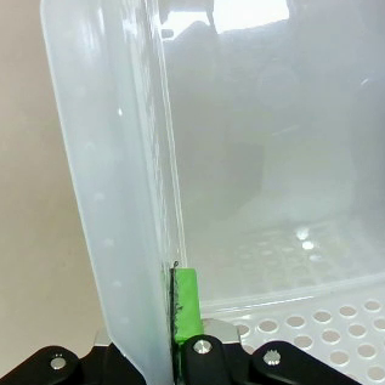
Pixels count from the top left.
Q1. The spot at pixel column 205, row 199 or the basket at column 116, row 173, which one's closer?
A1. The basket at column 116, row 173 is closer to the camera.

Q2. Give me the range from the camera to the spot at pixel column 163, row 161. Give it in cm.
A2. It's roughly 18.5 centimeters from the lens.

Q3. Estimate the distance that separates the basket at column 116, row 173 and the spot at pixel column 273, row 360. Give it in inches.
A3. Looks like 2.2 inches.

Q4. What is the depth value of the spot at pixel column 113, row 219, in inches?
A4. Roughly 3.4 inches from the viewpoint.

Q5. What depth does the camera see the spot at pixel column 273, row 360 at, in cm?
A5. Around 9.7 centimeters.

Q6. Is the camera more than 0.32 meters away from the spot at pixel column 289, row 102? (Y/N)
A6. N

